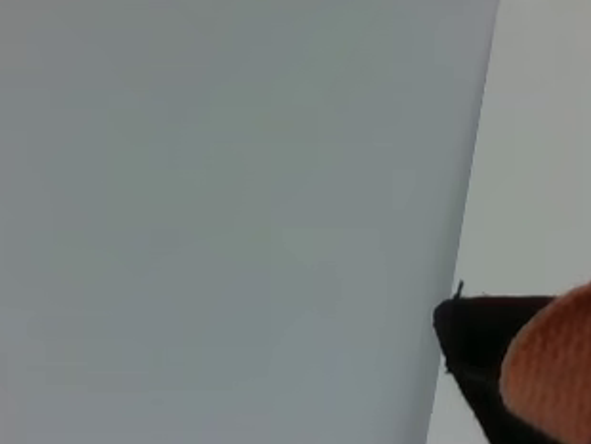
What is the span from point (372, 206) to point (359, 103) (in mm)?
67

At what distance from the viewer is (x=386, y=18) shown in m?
0.747

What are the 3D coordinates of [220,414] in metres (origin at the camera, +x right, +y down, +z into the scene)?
(-0.047, 0.120, 0.720)

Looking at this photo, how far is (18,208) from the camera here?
68.5 cm

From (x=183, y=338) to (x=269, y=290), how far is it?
0.062 metres

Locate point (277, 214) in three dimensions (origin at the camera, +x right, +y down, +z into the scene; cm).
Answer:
(-1.1, -0.5, 72.8)

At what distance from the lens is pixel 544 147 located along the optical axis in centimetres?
64.5

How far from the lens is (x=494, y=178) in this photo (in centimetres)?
70.2

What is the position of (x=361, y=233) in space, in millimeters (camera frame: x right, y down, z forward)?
(42, 7, 742)

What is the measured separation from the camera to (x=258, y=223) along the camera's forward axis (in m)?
0.725

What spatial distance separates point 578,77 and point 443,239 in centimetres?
16.8

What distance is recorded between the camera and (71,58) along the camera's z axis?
2.276ft

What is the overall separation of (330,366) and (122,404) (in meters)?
0.133

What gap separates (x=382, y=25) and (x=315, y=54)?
4.9cm

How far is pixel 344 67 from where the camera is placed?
2.426ft

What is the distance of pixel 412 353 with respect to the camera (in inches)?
29.62

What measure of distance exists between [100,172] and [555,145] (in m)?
0.269

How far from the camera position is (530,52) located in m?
0.688
